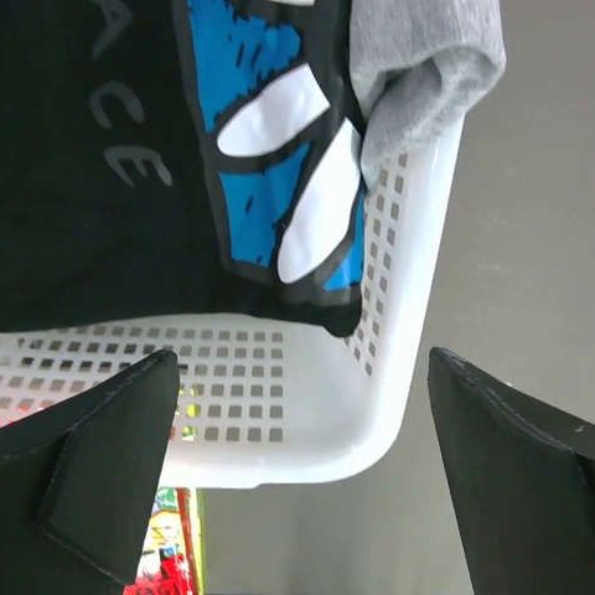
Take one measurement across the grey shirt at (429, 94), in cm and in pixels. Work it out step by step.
Actual span ≈ 4.3 cm
Edges: (356, 94), (486, 94)
Span in pixels = 486 - 356 = 130 px
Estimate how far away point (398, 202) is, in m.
0.181
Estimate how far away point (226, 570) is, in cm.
40.0
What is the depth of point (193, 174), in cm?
22.4
